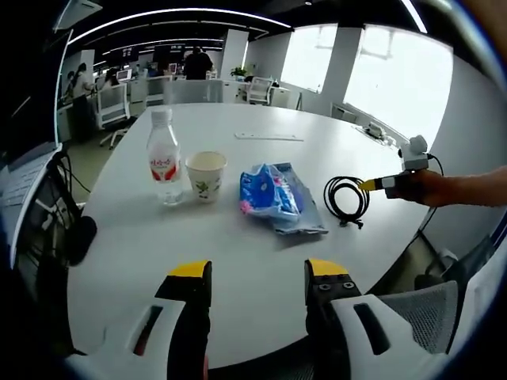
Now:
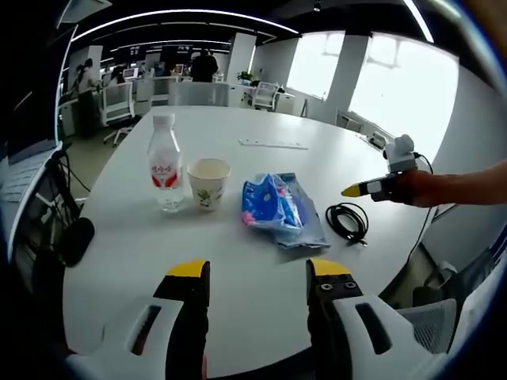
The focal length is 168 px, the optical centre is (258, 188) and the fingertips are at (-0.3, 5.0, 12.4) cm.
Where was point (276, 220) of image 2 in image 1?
[273, 207]
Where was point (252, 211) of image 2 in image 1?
[249, 200]
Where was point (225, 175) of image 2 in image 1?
[222, 166]
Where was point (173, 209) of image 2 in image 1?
[172, 202]
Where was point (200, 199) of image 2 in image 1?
[199, 190]
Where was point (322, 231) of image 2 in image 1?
[320, 218]
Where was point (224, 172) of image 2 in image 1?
[221, 163]
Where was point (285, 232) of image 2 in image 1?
[283, 219]
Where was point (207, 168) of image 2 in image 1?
[205, 160]
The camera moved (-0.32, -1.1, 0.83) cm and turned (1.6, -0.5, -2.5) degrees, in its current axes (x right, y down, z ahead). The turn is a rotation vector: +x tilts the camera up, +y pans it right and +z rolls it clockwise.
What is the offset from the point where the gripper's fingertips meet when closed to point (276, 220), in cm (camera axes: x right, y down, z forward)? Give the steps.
Match in image 1: (273, 207)
Lens distortion: small
With the camera's turn undone = (273, 207) rotated by (-1.6, 0.5, 2.5) degrees = (274, 212)
Disparity in y = 212 - 220 = -8 px, too small to triangulate
Depth ≈ 25.6 cm
Right of the camera = (x - centre x) * depth / focal length = (276 - 258) * 25.6 / 168 = 2.7 cm
Down from the camera = (y - centre y) * depth / focal length = (220 - 188) * 25.6 / 168 = 4.9 cm
From the fingertips = (right, down, depth) - fingertips = (2.7, 4.9, 25.6) - (-0.3, 5.0, 12.4) = (3.0, -0.1, 13.2) cm
Is that point where the fingertips would close? no
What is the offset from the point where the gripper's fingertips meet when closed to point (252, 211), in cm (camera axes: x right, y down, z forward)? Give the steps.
Match in image 1: (249, 200)
Lens distortion: small
With the camera's turn undone = (249, 200) rotated by (-1.6, 0.5, 2.5) degrees = (250, 204)
Disparity in y = 204 - 211 = -7 px, too small to triangulate
Depth ≈ 29.2 cm
Right of the camera = (x - centre x) * depth / focal length = (252 - 258) * 29.2 / 168 = -1.0 cm
Down from the camera = (y - centre y) * depth / focal length = (211 - 188) * 29.2 / 168 = 4.0 cm
From the fingertips = (right, down, depth) - fingertips = (-1.0, 4.0, 29.2) - (-0.3, 5.0, 12.4) = (-0.7, -1.0, 16.8) cm
Is that point where the fingertips would close? no
